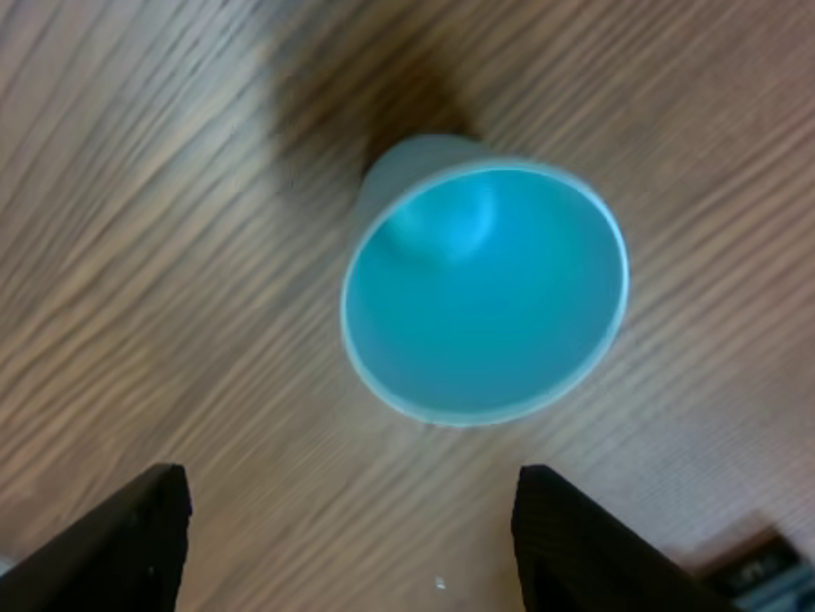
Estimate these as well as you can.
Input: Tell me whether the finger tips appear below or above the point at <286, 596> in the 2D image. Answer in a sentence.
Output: In the 2D image, the finger tips are above the point at <286, 596>.
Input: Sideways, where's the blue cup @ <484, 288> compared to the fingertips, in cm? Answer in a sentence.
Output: Compared with the fingertips, the blue cup @ <484, 288> sits off to the side by 5.2 centimeters to the right.
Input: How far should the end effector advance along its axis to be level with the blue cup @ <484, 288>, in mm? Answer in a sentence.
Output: Ignoring sideways offset, the blue cup @ <484, 288> is ahead of the fingertips along the gripper's axis by 123 millimeters.
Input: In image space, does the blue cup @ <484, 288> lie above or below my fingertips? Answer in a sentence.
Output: In the image, the blue cup @ <484, 288> is above the fingertips.
